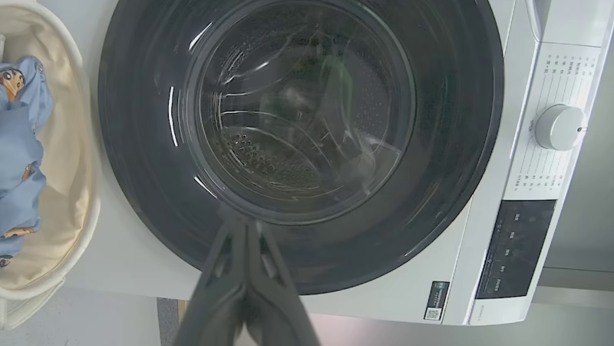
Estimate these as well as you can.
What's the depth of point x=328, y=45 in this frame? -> roughly 50.8 cm
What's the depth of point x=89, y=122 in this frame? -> roughly 48.4 cm
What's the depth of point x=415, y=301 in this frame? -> roughly 57.4 cm
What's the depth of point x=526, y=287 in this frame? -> roughly 58.4 cm
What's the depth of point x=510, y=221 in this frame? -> roughly 54.7 cm
